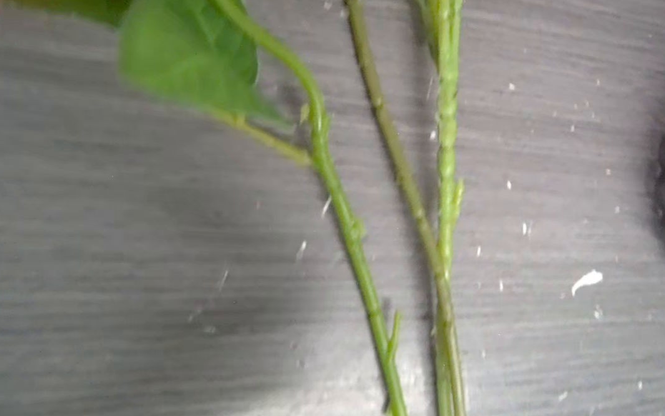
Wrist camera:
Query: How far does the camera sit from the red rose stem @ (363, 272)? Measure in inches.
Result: About 5.4 in
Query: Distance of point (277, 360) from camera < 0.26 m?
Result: Yes
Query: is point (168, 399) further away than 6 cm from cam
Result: Yes
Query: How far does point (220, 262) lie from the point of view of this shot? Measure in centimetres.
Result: About 12.9 cm
